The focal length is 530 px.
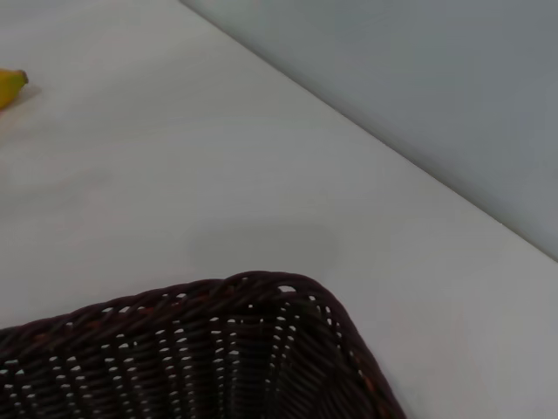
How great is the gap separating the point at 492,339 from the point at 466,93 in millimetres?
170

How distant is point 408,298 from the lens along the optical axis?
36.3cm

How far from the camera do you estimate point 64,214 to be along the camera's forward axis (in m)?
0.395

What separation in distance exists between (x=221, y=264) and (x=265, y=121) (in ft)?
0.508

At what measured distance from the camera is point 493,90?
0.361 meters

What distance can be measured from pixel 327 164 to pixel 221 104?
0.117m

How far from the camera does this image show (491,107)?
37.1 centimetres

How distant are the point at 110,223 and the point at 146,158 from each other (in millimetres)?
70

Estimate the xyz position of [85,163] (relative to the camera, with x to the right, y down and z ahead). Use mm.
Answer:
(-161, -38, 428)

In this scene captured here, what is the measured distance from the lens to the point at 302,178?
0.428 meters

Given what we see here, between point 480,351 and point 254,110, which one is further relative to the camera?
point 254,110

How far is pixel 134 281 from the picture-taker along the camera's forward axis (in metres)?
0.360

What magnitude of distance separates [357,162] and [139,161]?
18.1 centimetres

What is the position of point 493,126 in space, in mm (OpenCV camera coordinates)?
(148, -60, 379)

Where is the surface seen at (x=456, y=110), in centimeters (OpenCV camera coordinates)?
(12.7, -7.4, 39.3)

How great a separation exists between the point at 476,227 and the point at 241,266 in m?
0.186

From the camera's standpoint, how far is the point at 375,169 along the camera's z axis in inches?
17.34

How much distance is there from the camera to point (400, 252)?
388 millimetres

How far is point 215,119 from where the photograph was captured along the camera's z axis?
1.535 ft
